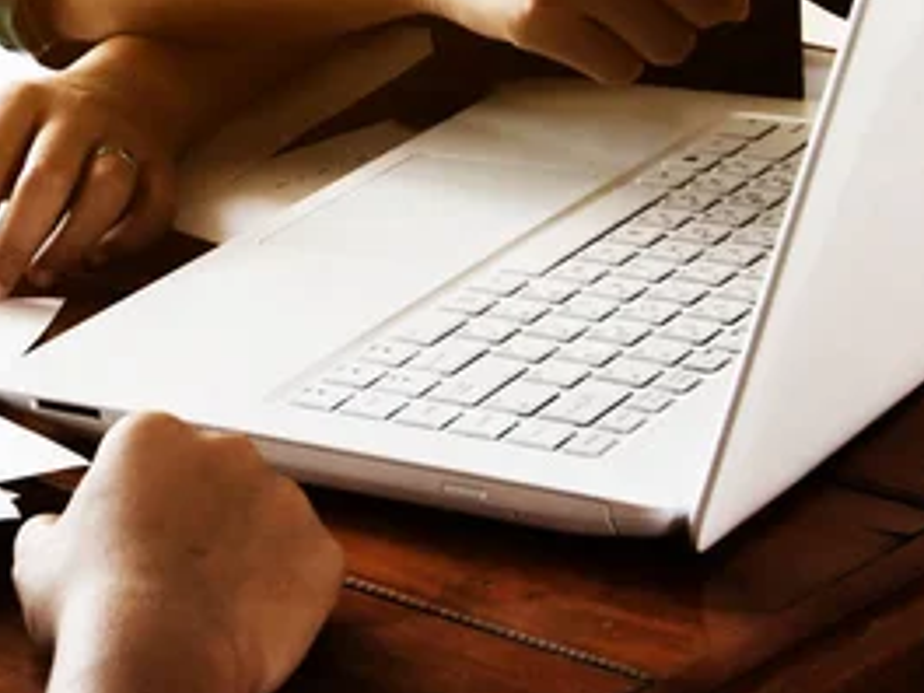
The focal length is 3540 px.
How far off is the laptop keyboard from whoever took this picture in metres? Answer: It's about 1.24 m away.
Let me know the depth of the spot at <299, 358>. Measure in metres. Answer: The camera is 1.23 m from the spot at <299, 358>.
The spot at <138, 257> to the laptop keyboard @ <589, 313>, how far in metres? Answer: About 0.21 m apart.
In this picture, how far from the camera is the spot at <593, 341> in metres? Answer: 1.22 m, roughly.
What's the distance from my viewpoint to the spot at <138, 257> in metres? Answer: About 1.38 m.
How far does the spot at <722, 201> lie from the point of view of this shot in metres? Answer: Depth: 1.34 m.
